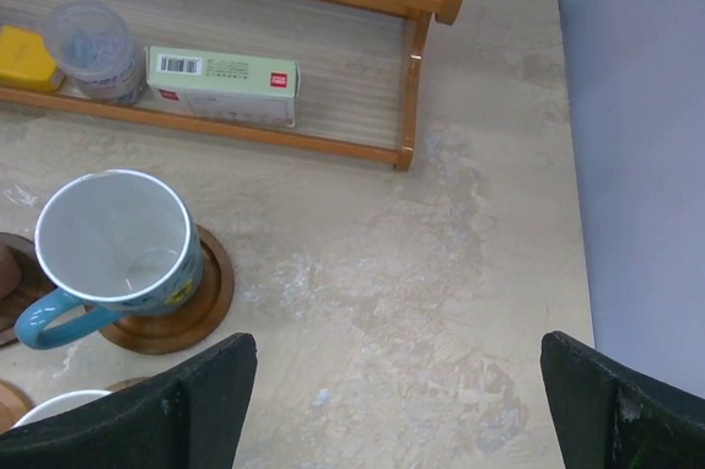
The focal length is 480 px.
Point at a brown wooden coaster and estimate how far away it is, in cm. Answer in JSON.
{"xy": [151, 335], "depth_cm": 36.3}
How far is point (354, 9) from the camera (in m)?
0.48
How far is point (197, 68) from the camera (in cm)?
37.1
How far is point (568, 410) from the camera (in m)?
0.13
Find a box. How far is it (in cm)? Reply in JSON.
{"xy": [236, 87], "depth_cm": 37.4}
